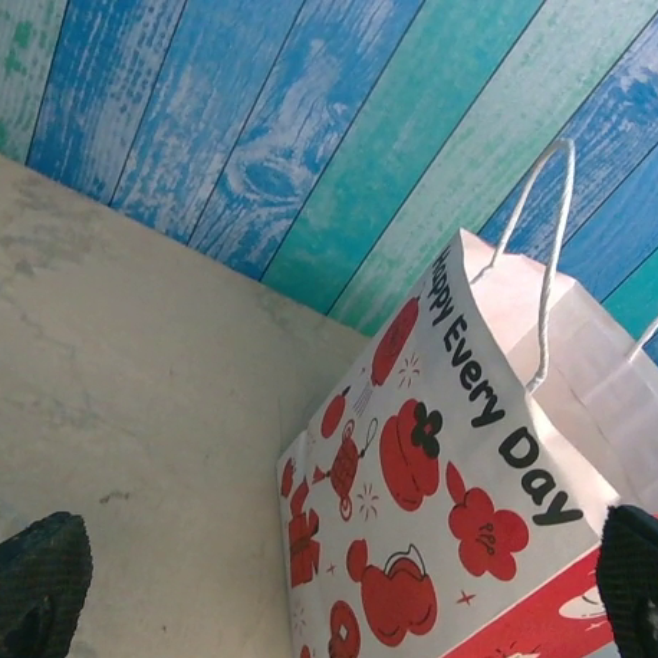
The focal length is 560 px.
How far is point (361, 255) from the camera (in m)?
0.669
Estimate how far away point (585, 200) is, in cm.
62.3
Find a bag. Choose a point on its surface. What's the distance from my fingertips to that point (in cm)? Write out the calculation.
Where the fingertips would meet: pixel (343, 540), depth: about 9.5 cm
Bag: pixel (444, 509), depth: about 26.9 cm
Ahead = object depth - fingertip depth = 26.9 - 9.5 = 17.4 cm
Right of the fingertips: about 5.0 cm
Down from the fingertips: about 4.6 cm
Total distance = sqrt(ahead^2 + right^2 + down^2) = sqrt(17.4^2 + 5.0^2 + 4.6^2) = 18.7 cm
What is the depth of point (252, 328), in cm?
60.5
